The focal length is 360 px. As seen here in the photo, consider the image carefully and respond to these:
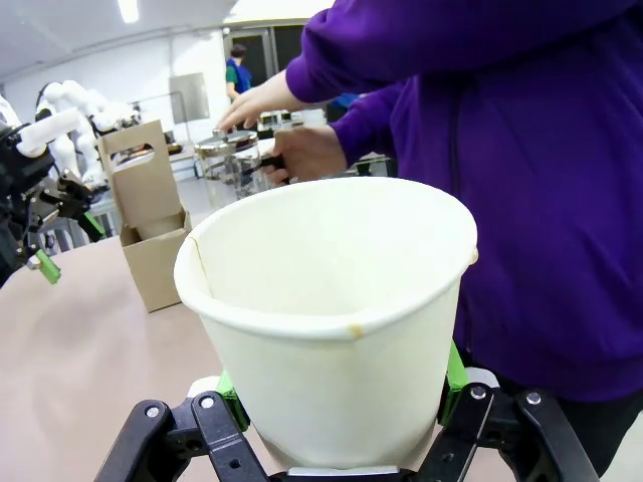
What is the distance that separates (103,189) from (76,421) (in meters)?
2.250

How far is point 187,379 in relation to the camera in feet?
1.022

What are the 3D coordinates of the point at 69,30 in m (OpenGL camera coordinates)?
(-3.350, 2.892, -3.372)

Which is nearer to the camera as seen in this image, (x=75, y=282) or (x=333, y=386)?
(x=333, y=386)

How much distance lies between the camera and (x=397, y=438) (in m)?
0.085

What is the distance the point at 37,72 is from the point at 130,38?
1.747 meters

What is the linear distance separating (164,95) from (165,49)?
2.627 ft

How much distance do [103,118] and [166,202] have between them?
1.739 meters

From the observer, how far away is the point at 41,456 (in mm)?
210

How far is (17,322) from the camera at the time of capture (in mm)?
416

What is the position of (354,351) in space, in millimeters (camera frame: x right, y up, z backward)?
(6, -19, -67)

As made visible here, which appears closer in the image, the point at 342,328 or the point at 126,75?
the point at 342,328

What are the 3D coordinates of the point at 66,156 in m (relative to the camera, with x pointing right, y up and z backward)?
(-1.378, 0.498, -1.594)

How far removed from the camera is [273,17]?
17.148ft

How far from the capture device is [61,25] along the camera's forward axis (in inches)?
121.02

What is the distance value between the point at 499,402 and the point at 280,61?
6718mm

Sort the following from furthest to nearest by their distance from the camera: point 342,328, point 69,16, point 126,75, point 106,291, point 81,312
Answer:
point 126,75, point 69,16, point 106,291, point 81,312, point 342,328

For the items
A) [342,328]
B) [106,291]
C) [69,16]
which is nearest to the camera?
[342,328]

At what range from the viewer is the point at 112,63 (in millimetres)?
4725

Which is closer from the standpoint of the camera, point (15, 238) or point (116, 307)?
point (15, 238)

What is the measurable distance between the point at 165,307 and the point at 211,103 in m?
5.980

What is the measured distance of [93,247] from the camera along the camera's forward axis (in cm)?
68.2

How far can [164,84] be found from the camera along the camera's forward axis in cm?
520.3
